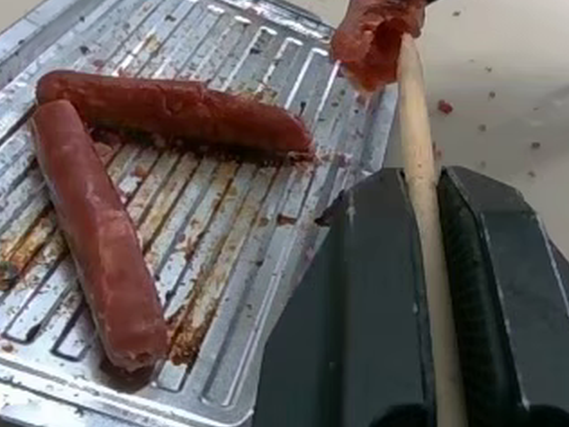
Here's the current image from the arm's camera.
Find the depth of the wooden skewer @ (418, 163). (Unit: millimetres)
Roughly 105 millimetres.

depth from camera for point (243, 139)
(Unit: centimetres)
Roughly 25.1 centimetres.

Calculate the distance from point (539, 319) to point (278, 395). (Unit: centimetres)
Roughly 2.5 centimetres.

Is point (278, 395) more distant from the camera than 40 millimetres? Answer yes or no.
Yes.

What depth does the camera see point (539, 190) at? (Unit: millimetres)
Roughly 290 millimetres.

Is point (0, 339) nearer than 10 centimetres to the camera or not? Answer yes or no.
No.

